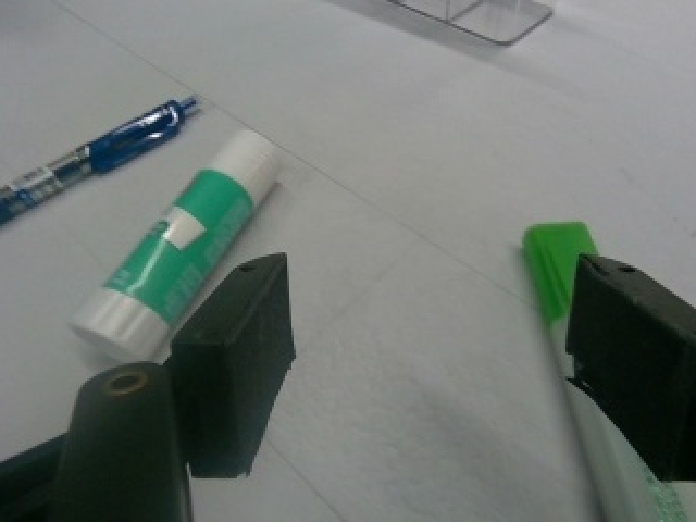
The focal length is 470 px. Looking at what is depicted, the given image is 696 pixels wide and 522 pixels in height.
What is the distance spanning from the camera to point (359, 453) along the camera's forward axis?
14.1 centimetres

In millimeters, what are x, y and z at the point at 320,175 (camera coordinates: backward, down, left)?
(-213, -38, 12)

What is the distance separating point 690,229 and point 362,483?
15.9 centimetres

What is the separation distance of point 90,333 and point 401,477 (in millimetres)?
103

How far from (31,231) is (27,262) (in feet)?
0.056

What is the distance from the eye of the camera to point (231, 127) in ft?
0.786

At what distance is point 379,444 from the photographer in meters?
0.142

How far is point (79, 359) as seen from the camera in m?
0.170

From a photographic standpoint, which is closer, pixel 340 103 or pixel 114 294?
pixel 114 294

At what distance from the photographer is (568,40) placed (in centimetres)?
26.3

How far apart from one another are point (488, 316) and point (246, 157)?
0.110 meters

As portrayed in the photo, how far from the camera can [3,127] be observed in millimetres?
255

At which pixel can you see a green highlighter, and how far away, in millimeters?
[560, 266], 156 millimeters

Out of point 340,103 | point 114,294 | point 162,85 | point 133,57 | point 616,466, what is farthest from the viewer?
point 133,57

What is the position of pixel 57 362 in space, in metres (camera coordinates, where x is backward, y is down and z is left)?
(-0.170, 0.035, 0.099)

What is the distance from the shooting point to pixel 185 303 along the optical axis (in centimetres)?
16.7

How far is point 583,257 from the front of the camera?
9.1cm
